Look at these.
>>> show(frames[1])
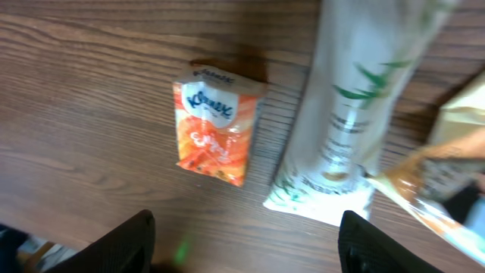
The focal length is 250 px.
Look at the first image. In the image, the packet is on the right.
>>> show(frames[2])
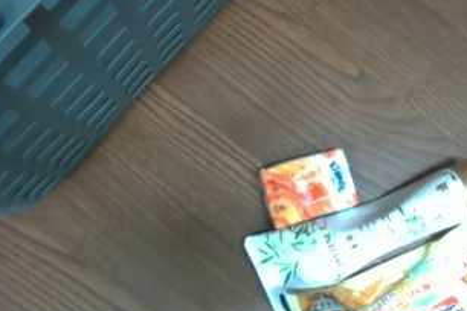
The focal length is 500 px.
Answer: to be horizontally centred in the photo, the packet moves left.
